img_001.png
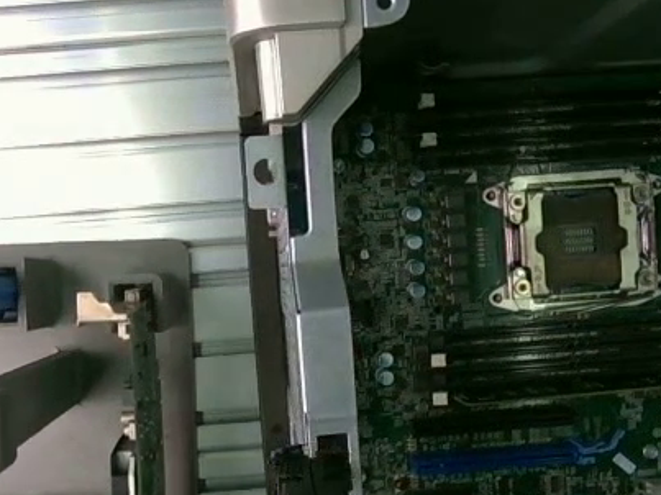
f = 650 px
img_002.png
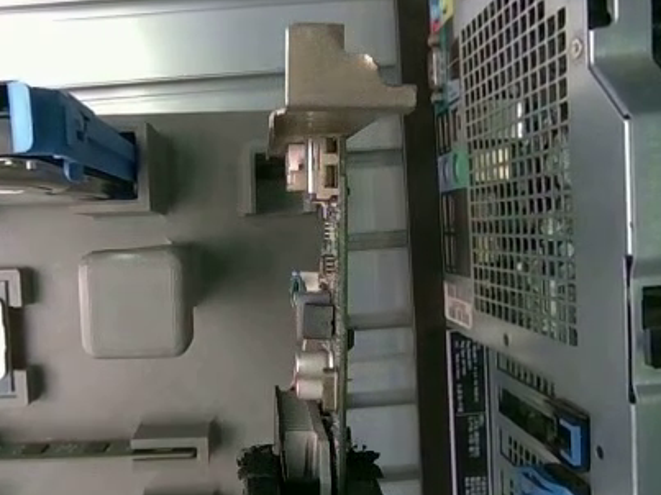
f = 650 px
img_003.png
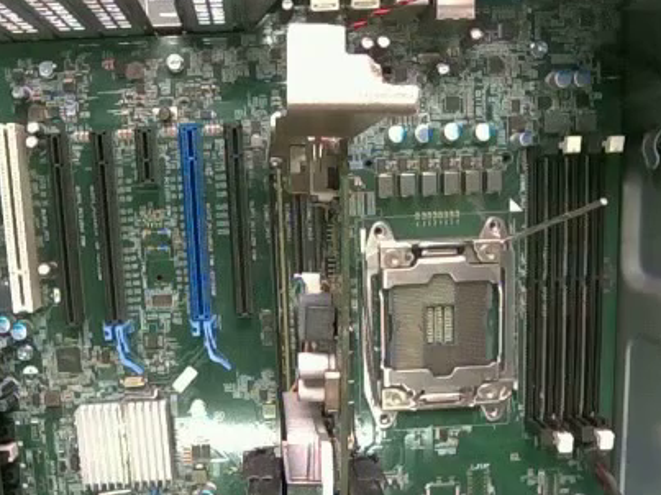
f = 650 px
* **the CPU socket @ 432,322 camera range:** 32.0 cm
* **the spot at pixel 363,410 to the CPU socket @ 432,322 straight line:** 5.6 cm
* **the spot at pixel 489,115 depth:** 31.8 cm
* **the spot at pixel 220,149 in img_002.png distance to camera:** 30.6 cm
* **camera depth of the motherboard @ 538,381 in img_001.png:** 36.0 cm
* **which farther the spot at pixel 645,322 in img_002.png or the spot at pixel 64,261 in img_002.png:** The spot at pixel 64,261 in img_002.png
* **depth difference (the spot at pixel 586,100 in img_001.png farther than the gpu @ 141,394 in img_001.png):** 8.2 cm
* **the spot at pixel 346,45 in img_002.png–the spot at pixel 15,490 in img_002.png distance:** 27.1 cm
